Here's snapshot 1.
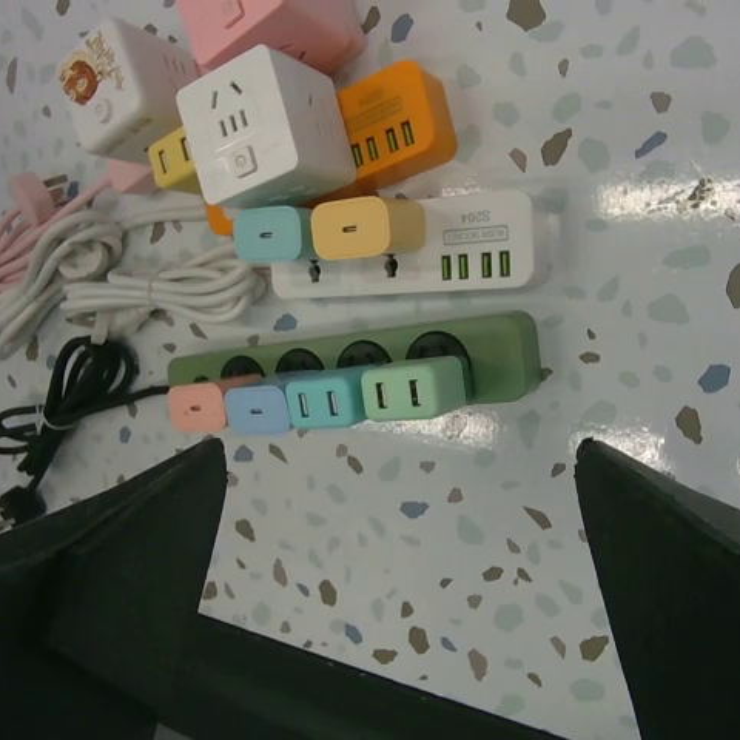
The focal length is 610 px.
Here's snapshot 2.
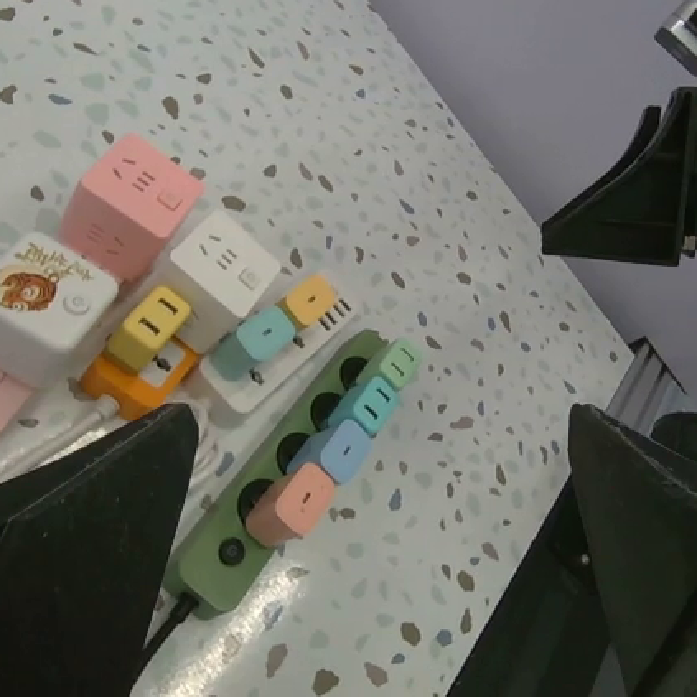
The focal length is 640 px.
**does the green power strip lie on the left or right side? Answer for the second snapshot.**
left

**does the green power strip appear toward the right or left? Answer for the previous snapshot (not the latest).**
right

